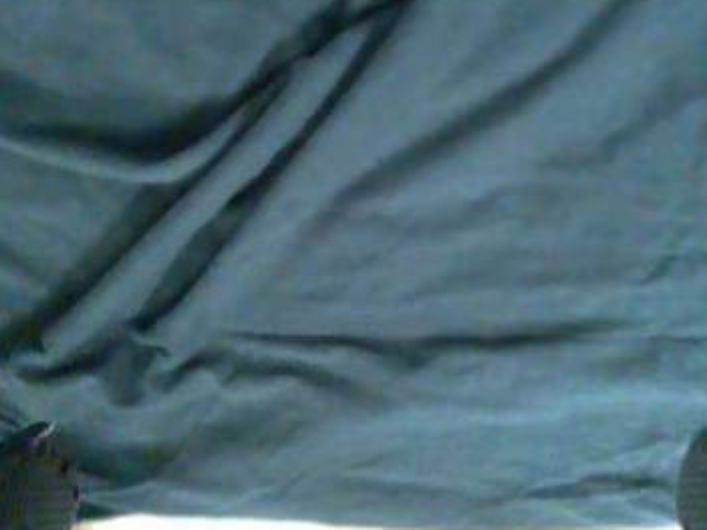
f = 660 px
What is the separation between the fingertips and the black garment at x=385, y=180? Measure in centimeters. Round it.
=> Approx. 18 centimeters.
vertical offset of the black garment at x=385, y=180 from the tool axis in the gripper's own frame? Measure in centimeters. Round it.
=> Down by 3 centimeters.
